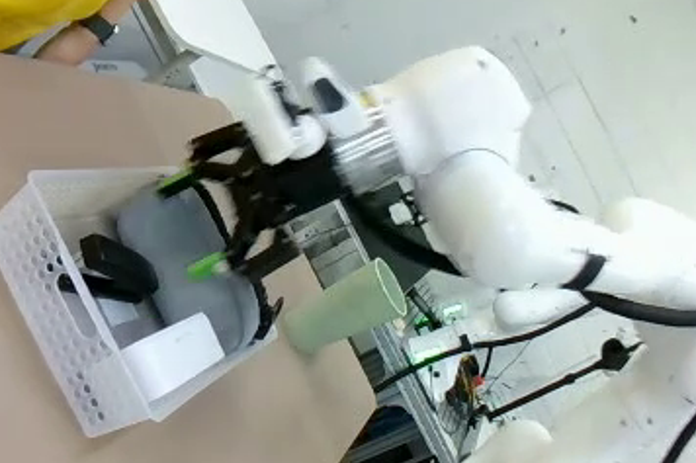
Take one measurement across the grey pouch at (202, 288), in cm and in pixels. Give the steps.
Actual size ≈ 18.3 cm
Edge pixels: (147, 190), (237, 350)
Apparent size = sqrt((237 - 147)^2 + (350 - 190)^2) = 184 px
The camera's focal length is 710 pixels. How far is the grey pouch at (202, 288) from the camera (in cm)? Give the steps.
Distance = focal length * actual size / apparent size = 710 * 18.3 / 184 = 70.6 cm
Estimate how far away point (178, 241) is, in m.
0.70
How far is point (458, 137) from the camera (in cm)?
57.9
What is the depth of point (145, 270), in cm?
67.1
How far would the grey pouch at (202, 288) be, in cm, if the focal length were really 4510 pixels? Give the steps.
Distance = focal length * actual size / apparent size = 4510 * 18.3 / 184 = 448.5 cm
